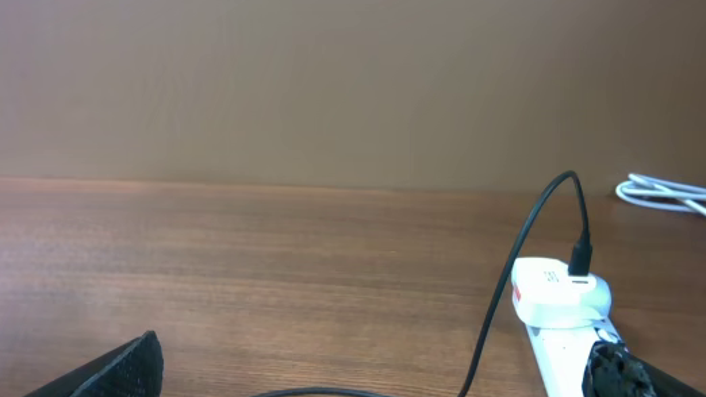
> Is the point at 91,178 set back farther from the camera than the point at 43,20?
yes
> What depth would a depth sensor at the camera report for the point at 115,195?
634 mm
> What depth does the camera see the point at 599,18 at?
520 mm
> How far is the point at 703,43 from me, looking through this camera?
519 mm
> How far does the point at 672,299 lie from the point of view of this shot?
403 mm
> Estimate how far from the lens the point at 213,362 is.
343 mm
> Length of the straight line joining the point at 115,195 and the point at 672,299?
690 mm
